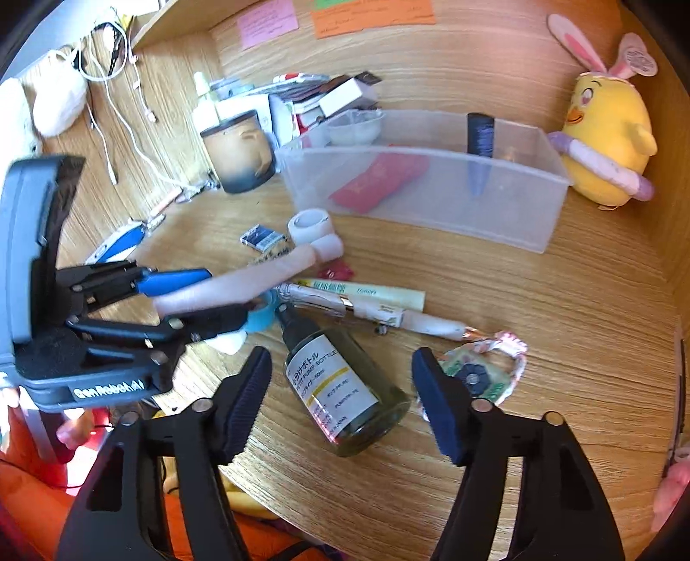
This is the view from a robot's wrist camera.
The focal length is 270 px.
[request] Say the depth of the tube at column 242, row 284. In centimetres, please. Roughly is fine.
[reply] approx. 16 cm
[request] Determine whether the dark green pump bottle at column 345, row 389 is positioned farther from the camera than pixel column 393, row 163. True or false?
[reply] false
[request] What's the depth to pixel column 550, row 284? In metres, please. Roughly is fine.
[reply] approx. 0.16 m
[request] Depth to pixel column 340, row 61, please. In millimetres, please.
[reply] approx. 345 mm
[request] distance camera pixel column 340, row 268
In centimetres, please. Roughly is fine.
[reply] approx. 21 cm
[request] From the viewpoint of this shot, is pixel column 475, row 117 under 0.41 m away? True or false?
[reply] true
